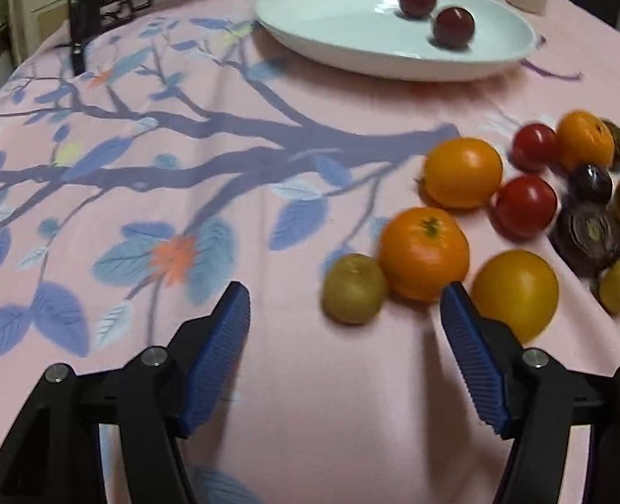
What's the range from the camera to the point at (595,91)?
9.2 inches
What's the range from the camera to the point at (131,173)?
7.5 inches
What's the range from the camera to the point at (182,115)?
8.6 inches
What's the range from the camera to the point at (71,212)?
6.9 inches
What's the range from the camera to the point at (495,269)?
4.7 inches
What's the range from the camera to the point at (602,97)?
9.0 inches
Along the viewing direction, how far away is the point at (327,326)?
5.5 inches
